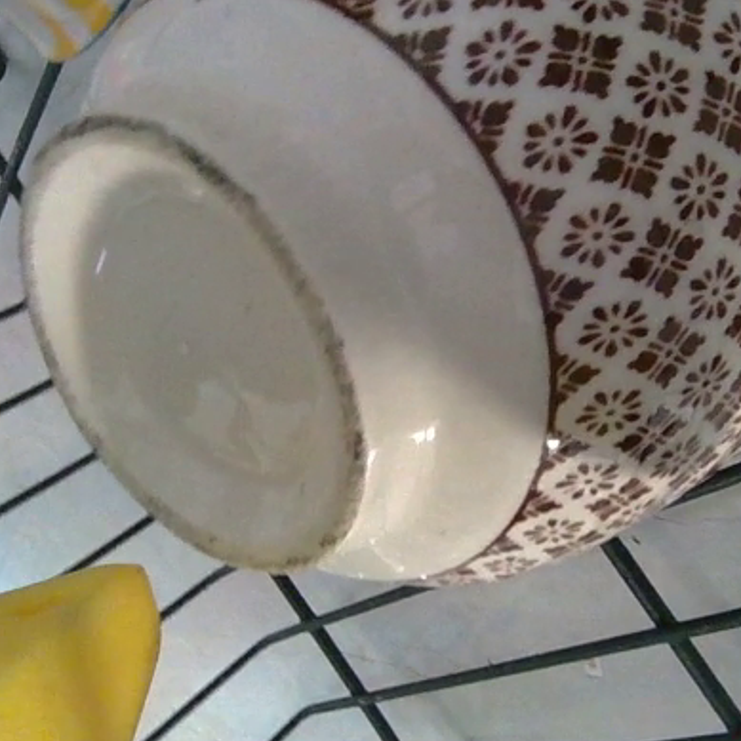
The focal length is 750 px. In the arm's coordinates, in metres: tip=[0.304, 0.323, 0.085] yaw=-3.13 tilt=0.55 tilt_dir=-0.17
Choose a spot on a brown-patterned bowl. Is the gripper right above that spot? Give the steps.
Brown-patterned bowl: at (450, 202)
Going straight down, the gripper lands at: (673, 383)
Offset right in the image ≈ 0.001 m
Offset up in the image ≈ 0.051 m
Image right, in the arm's axes = (cos(yaw), sin(yaw)) = (cos(-3.13), sin(-3.13)) = (-1.000, -0.012)
Image up, in the arm's axes = (-sin(yaw), cos(yaw)) = (0.012, -1.000)
Move = offset right × image right + offset up × image up = 0.001 × (-1.000, -0.012) + 0.051 × (0.012, -1.000) = (0.000, -0.051) m
Target = tip + move = (0.304, 0.323) + (0.000, -0.051) = (0.304, 0.272) m
Distance to move = √(0.000² + (-0.051)²) = 0.051 m
Lined up (within 0.02 m)? 0.051 ≥ 0.02, so no
